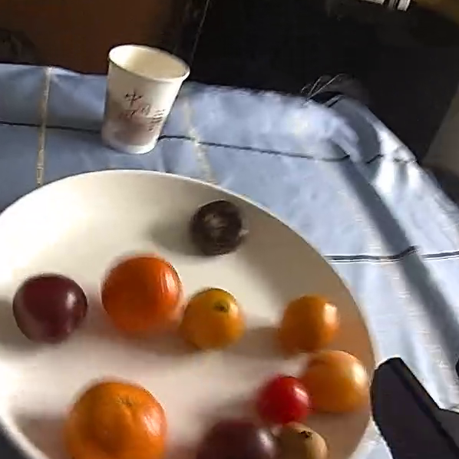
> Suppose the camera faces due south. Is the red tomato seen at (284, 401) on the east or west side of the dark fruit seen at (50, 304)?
West
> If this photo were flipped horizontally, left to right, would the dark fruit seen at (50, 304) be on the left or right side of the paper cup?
Right
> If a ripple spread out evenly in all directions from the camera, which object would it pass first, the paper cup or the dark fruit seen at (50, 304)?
The dark fruit
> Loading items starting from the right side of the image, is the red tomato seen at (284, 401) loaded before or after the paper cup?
Before
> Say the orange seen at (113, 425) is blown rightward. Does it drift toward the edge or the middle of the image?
The middle
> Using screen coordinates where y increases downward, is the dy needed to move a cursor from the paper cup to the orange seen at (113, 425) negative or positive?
Positive
